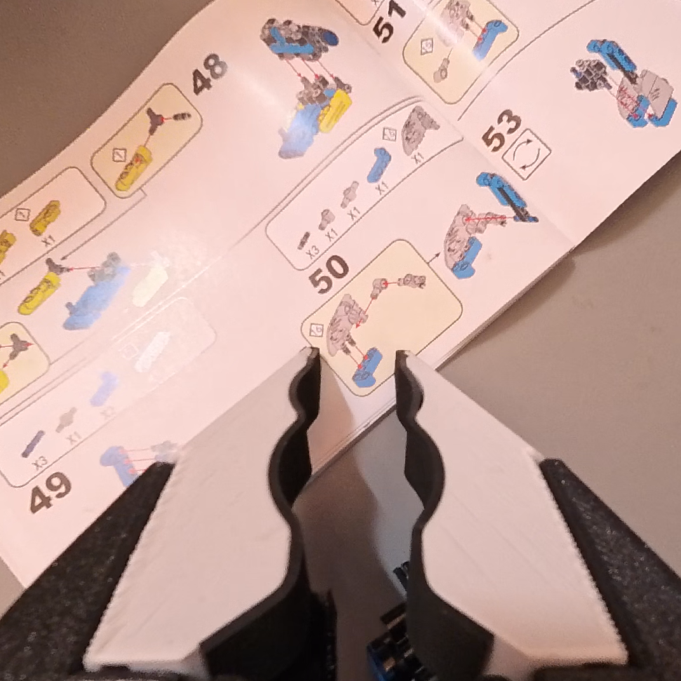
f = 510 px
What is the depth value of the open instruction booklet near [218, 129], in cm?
16.7
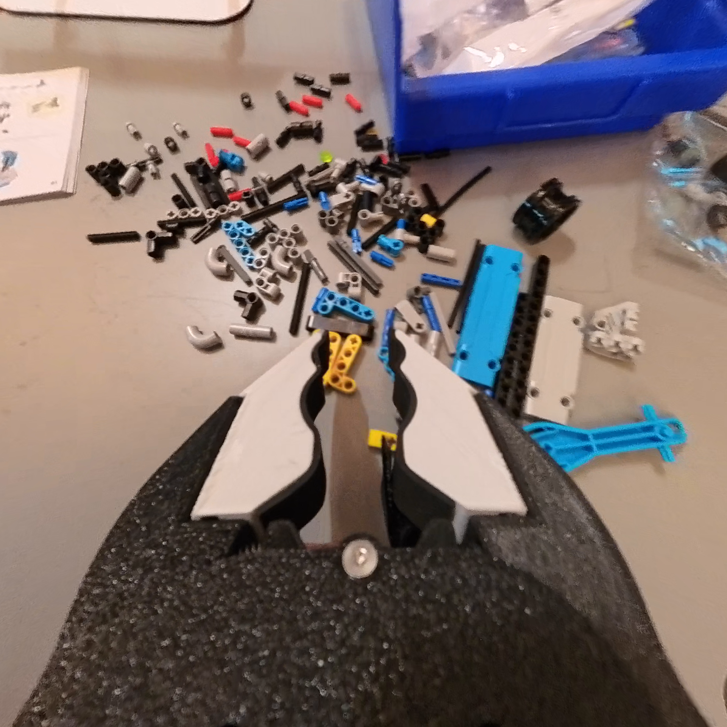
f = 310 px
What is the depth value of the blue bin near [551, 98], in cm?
17.5
